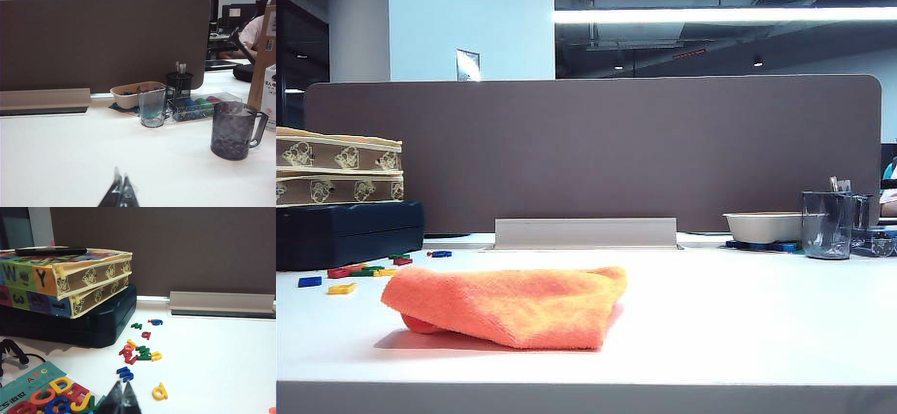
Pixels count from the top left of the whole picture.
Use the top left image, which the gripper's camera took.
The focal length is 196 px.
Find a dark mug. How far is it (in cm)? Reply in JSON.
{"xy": [232, 129], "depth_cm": 36.9}
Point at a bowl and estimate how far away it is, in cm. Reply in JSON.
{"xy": [129, 95], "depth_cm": 58.3}
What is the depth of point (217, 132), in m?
0.395
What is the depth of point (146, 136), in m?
0.483
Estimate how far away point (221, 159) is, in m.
0.391
